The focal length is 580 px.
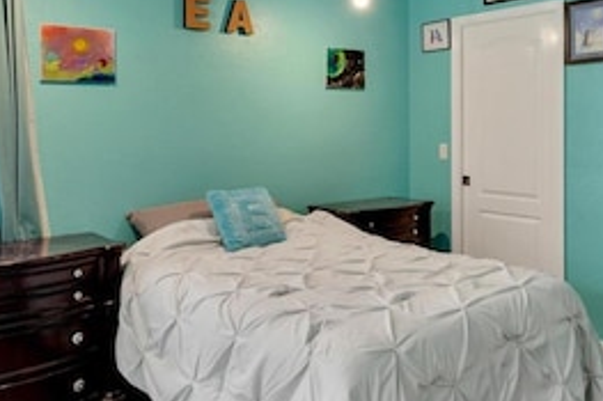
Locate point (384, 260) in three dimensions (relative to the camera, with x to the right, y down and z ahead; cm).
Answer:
(38, 25, 263)

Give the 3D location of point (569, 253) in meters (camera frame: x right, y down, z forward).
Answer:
(1.65, 0.31, 3.46)

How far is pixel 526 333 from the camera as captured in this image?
2.11 metres

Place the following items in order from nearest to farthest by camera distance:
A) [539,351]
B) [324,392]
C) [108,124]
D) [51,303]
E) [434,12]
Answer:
[324,392] < [539,351] < [51,303] < [108,124] < [434,12]

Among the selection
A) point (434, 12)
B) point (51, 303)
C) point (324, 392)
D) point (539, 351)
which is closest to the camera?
point (324, 392)

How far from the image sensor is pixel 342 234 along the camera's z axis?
3.16 meters

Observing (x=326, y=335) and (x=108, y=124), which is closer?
(x=326, y=335)

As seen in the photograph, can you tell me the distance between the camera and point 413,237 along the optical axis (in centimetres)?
401

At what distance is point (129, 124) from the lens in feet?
10.5

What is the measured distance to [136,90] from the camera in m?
3.19

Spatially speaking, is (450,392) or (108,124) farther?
(108,124)

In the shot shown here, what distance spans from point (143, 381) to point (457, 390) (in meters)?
1.37

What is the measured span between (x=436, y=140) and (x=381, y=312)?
259cm

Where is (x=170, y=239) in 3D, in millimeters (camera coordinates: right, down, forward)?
(-604, 162, 2897)

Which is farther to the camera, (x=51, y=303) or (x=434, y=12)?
(x=434, y=12)

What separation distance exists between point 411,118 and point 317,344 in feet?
9.63

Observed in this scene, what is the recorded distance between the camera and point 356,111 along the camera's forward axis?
13.5 feet

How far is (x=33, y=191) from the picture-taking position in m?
2.83

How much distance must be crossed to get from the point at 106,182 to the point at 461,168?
94.1 inches

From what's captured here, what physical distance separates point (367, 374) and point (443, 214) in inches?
109

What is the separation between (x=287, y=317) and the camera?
199 centimetres

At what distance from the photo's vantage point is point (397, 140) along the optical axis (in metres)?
4.40

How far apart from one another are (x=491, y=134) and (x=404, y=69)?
92 cm
